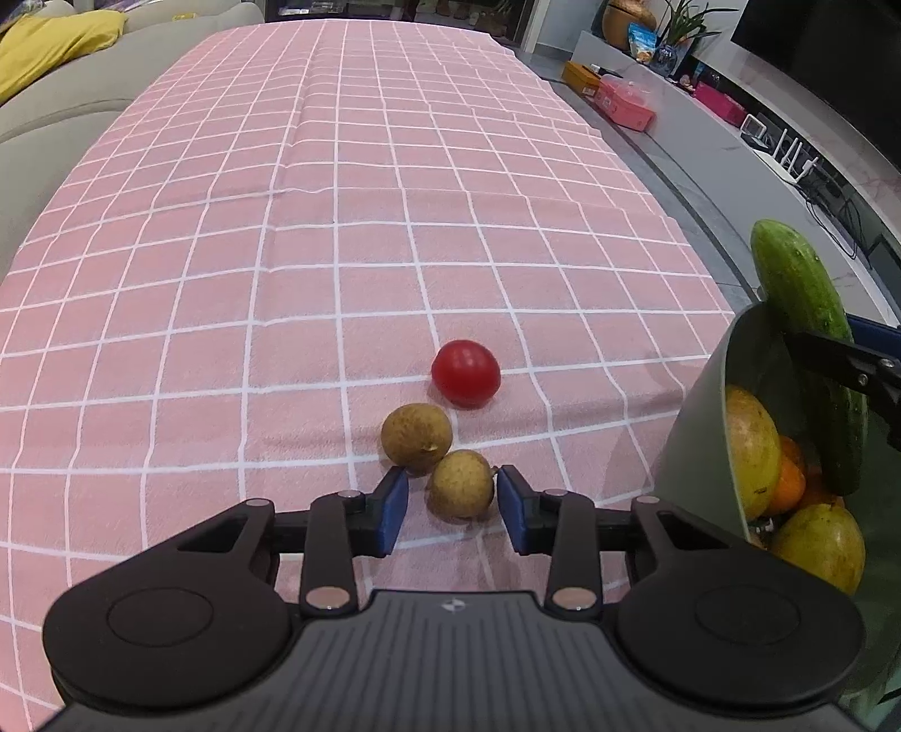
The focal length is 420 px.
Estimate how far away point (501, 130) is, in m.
0.375
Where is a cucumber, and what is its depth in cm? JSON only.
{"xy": [802, 298], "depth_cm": 13.8}
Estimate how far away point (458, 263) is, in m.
0.249
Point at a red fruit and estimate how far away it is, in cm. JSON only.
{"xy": [464, 367], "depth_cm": 18.3}
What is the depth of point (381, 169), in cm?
29.2
